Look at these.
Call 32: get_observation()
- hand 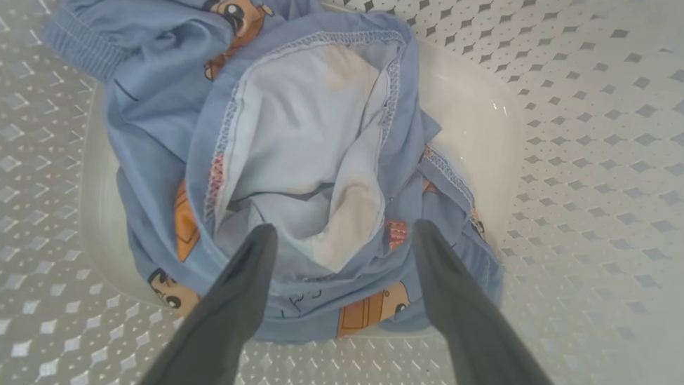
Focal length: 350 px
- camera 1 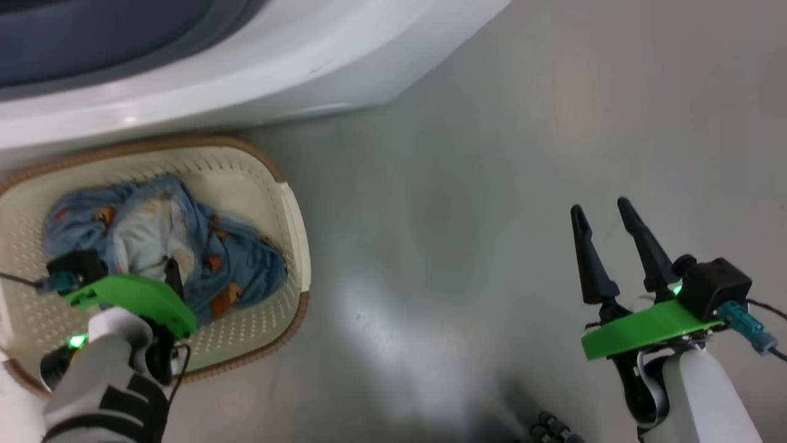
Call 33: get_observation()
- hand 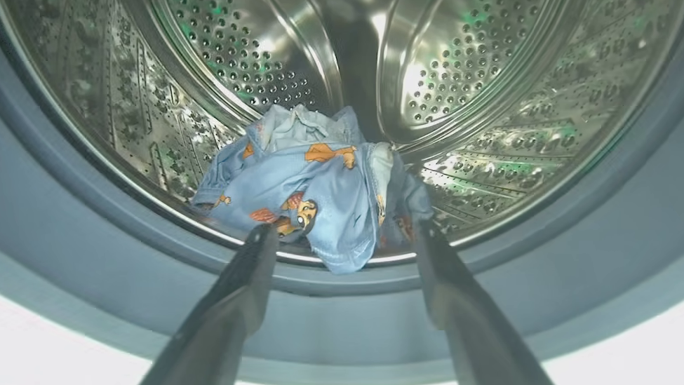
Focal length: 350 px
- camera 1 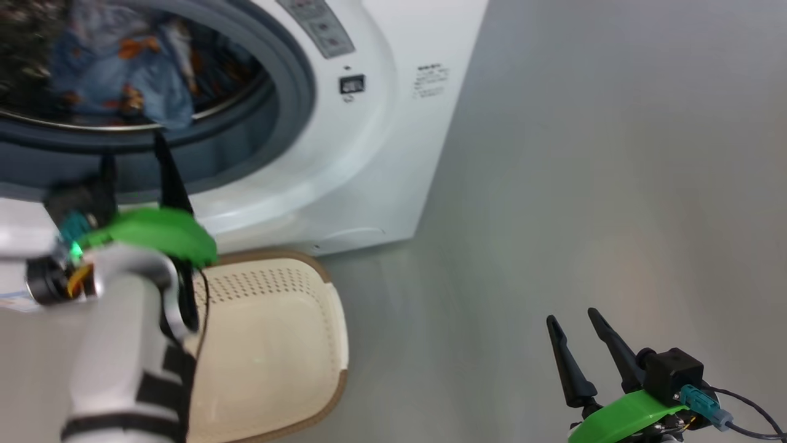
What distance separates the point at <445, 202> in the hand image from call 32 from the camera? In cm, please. About 18.3cm.
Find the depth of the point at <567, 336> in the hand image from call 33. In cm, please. About 12.6cm.
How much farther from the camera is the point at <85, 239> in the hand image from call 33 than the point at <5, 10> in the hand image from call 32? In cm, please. 6.9cm.
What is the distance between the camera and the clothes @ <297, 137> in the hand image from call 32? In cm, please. About 12.7cm.
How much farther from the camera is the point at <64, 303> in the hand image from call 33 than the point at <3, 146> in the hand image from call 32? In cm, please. 2.7cm.
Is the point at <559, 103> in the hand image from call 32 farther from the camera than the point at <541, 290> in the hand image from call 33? Yes.
